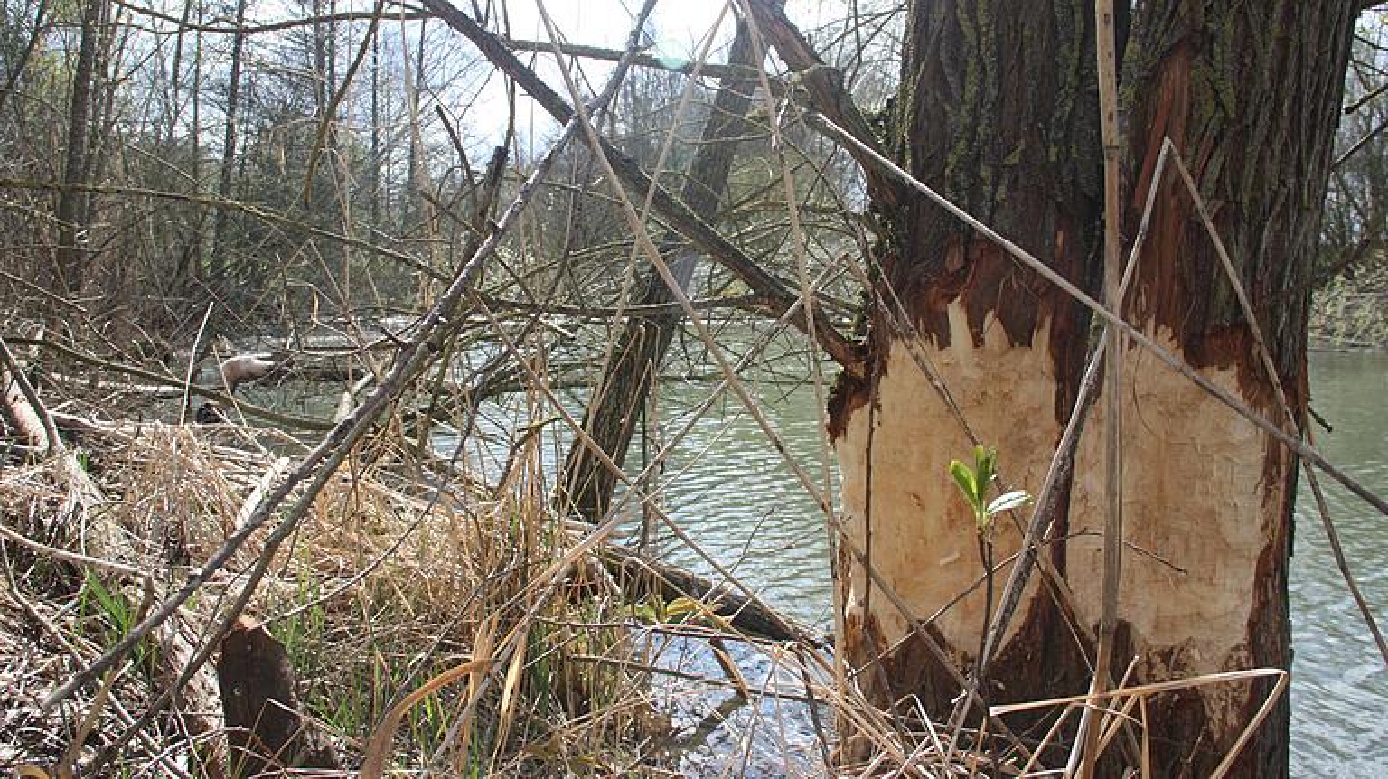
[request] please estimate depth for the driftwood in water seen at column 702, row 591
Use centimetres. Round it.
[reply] approx. 391 centimetres
